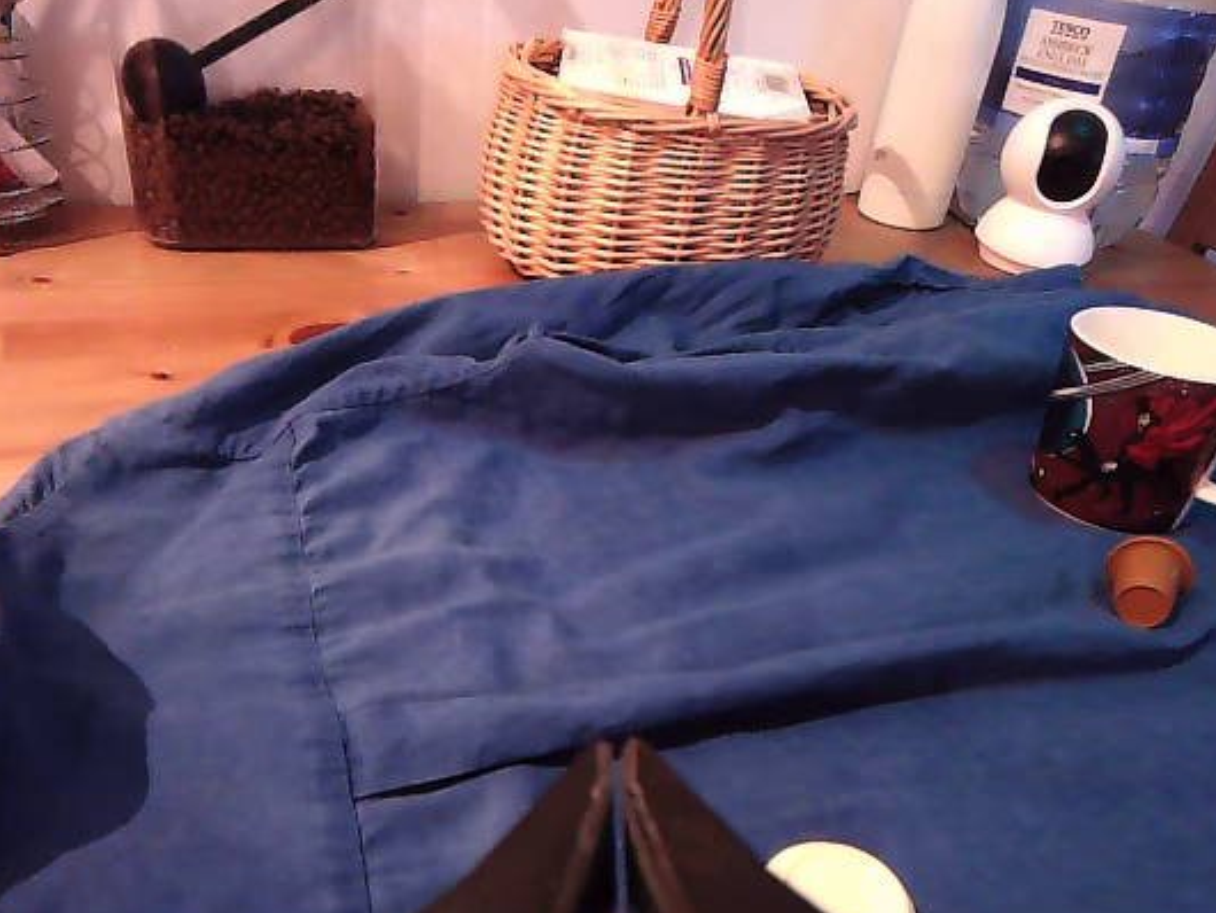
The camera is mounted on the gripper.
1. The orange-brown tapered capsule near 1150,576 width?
1.2 in
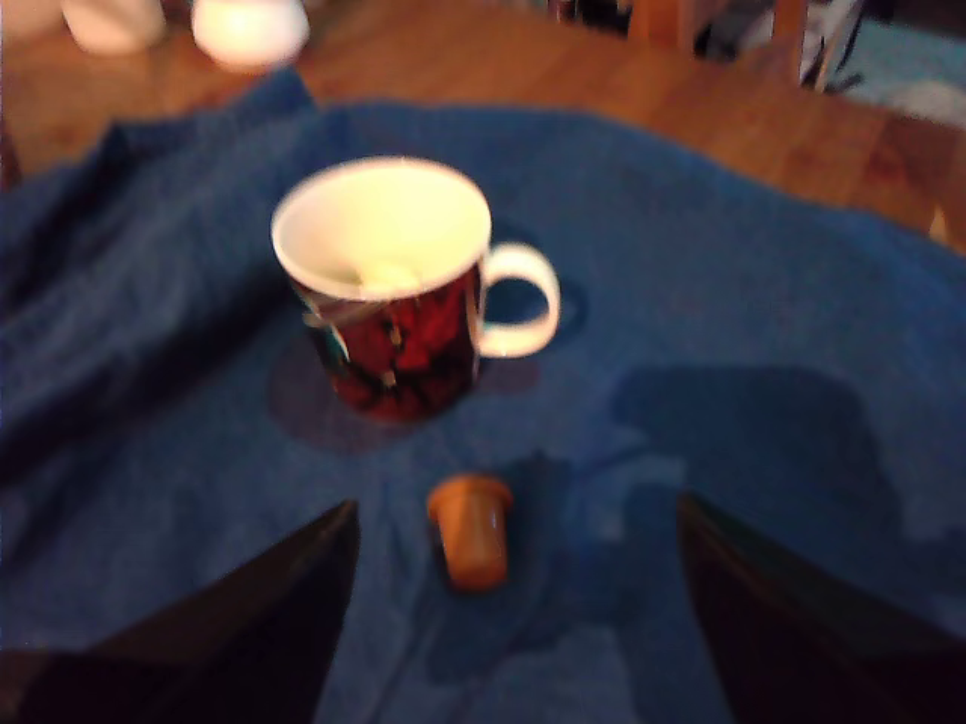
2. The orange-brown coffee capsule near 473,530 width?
1.0 in
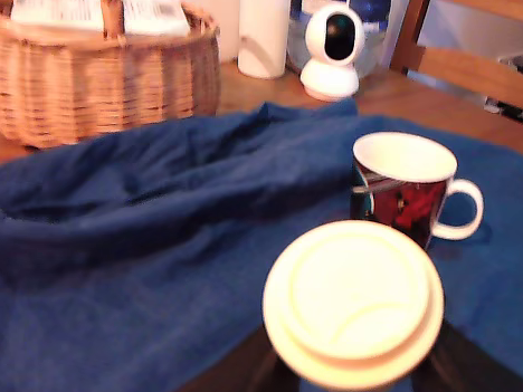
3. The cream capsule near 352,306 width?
1.3 in
